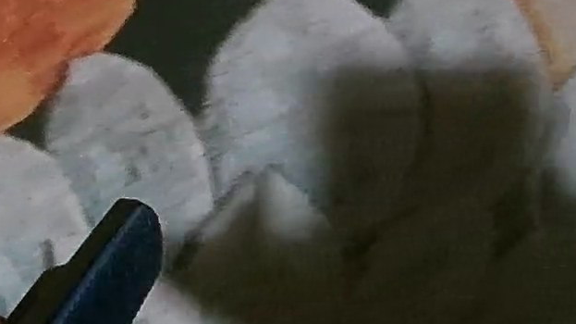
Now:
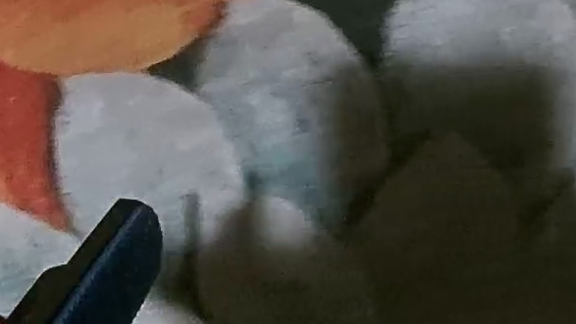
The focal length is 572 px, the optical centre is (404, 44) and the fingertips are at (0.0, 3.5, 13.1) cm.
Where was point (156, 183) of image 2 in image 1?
[19, 232]
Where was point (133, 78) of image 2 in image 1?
out of view
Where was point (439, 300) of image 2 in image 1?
out of view
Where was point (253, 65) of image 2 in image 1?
[91, 121]
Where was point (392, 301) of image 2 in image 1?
out of view
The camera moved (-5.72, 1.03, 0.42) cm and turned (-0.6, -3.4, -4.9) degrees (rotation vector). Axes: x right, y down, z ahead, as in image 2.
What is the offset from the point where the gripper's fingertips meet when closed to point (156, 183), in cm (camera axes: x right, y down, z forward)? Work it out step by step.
Same point in image 1: (19, 232)
Lens distortion: too large to triangulate
Depth ~ 17.7 cm
Right of the camera ~ -8.4 cm
Down from the camera ~ 4.7 cm
From the fingertips = (right, down, depth) - fingertips = (-8.4, 4.7, 17.7) - (0.0, 3.5, 13.1) = (-8.4, 1.2, 4.6) cm
Would the fingertips close on that exact spot? no
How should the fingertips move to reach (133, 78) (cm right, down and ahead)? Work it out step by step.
Same point in image 1: out of view, so can't triangulate
Depth ~ 18.9 cm
Right of the camera ~ -9.7 cm
Down from the camera ~ 1.2 cm
From the fingertips = (right, down, depth) - fingertips = (-9.7, 1.2, 18.9) - (0.0, 3.5, 13.1) = (-9.7, -2.3, 5.8) cm
Would the fingertips close on that exact spot? no
